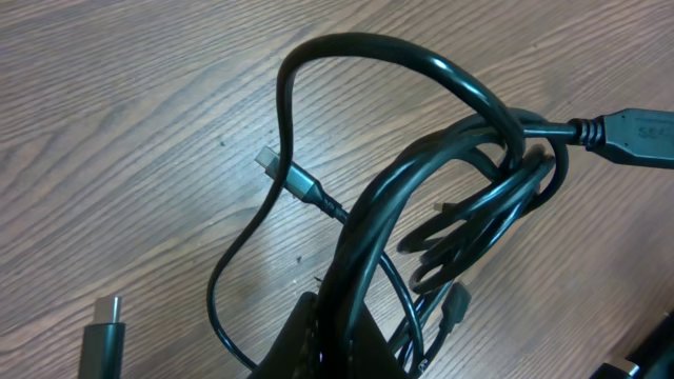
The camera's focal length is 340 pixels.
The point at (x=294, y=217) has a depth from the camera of 12.2 inches.
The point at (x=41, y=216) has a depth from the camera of 10.2 inches.
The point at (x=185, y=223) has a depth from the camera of 11.2 inches.
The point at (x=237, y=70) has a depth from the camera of 12.3 inches.
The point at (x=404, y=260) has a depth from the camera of 13.0 inches.
